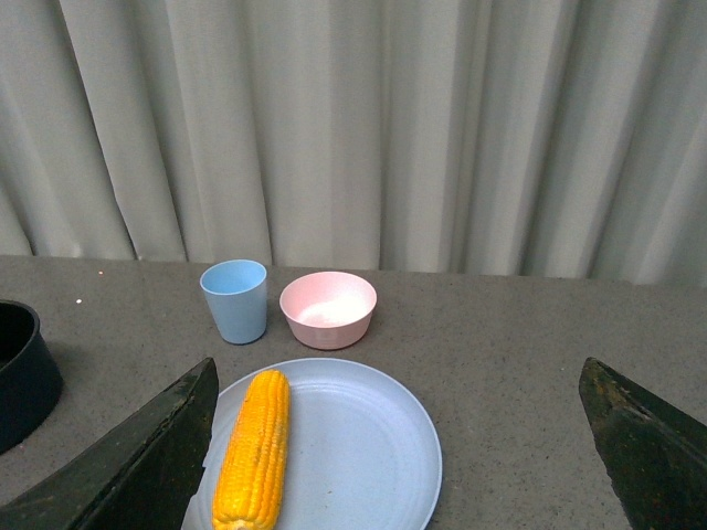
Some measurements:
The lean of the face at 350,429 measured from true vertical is 89°.
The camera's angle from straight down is 60°.
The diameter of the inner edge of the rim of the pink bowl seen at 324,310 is 11.2 centimetres.
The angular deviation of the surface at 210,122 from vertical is 3°.
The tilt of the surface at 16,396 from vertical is 6°.
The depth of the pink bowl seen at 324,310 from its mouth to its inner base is 4.3 centimetres.
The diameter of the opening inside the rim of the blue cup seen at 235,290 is 7.0 centimetres.
